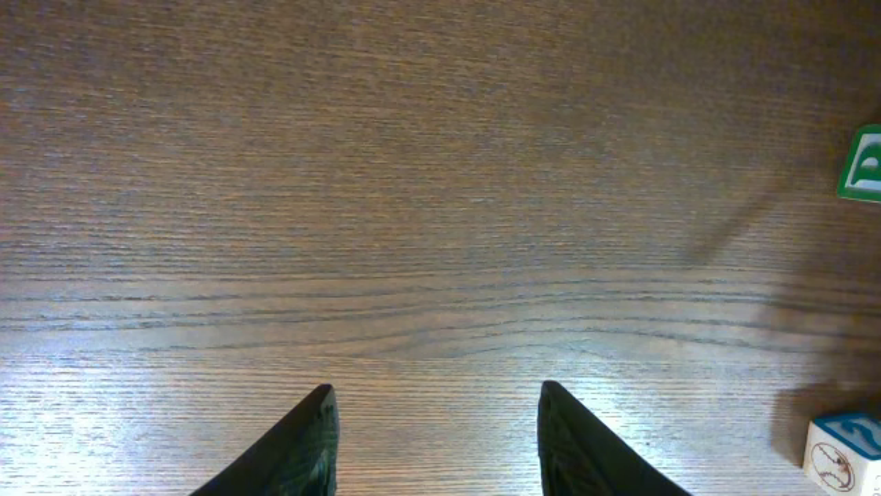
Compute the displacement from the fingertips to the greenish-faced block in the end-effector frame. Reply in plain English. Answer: Head 0.176 m to the right, 0.018 m up and 0.109 m forward.
